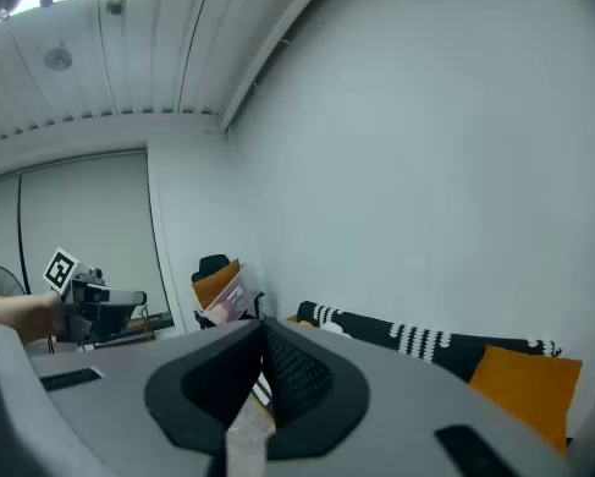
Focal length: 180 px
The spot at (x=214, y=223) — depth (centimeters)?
195.3
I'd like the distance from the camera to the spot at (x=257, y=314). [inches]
73.2
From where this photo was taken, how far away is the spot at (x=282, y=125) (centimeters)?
142.7
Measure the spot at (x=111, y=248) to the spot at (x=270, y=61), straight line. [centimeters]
254.9
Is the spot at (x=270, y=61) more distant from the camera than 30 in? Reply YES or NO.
YES.
